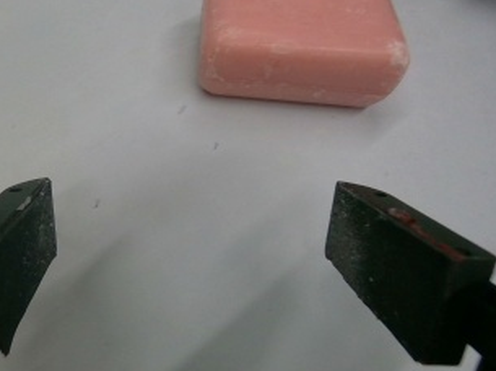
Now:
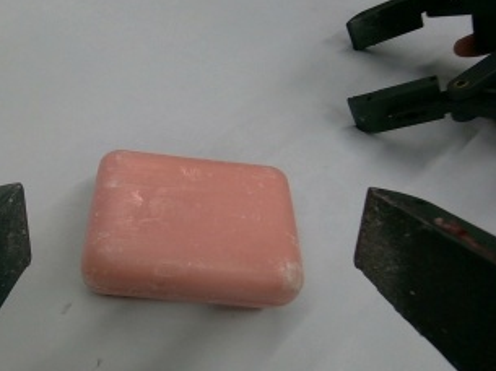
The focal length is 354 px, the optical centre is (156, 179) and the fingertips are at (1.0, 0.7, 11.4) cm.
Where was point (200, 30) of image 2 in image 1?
out of view
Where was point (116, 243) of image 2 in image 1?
[234, 27]
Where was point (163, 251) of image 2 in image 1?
[278, 32]
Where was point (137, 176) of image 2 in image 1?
out of view
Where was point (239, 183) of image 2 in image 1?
out of view
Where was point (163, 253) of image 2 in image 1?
[278, 33]
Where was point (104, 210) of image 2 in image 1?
[220, 6]
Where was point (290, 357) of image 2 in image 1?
[390, 145]
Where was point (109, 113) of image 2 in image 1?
out of view
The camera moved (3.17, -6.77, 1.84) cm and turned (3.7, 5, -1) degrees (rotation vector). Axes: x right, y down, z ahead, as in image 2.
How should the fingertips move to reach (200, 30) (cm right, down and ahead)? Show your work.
Same point in image 1: out of view, so can't triangulate
Depth by eye: about 23.8 cm
Right of the camera = (x - centre x) * depth / focal length = (200 - 156) * 23.8 / 354 = 3.0 cm
Down from the camera = (y - centre y) * depth / focal length = (30 - 179) * 23.8 / 354 = -10.0 cm
Offset = (right, down, depth) - fingertips = (3.0, -10.0, 23.8) - (1.0, 0.7, 11.4) = (2.0, -10.7, 12.4) cm
Would closing now pinch that exact spot? no
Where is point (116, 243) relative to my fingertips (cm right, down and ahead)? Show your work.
Same point in image 1: (234, 27)
Lens distortion: small
With the camera's turn undone = (234, 27) rotated by (-3.7, -5, 1) degrees = (203, 57)
Parallax in y = 57 - 243 = -186 px
Pixels from centre = 57 - 179 = -122 px
Depth = (focal length * move down - pixels from centre * move ahead) / parallax = (354 * (-6.77) - (-122) * 1.84) / (-186) = (-2396.58 - (-224.48)) / (-186) = -2172.1 / (-186) = 11.7 cm
Right of the camera = (x - centre x) * depth / focal length = (116 - 156) * 11.7 / 354 = -1.3 cm
Down from the camera = (y - centre y) * depth / focal length = (243 - 179) * 11.7 / 354 = 2.1 cm
Offset = (right, down, depth) - fingertips = (-1.3, 2.1, 11.7) - (1.0, 0.7, 11.4) = (-2.3, 1.4, 0.3) cm
Would closing now pinch that exact spot? maybe
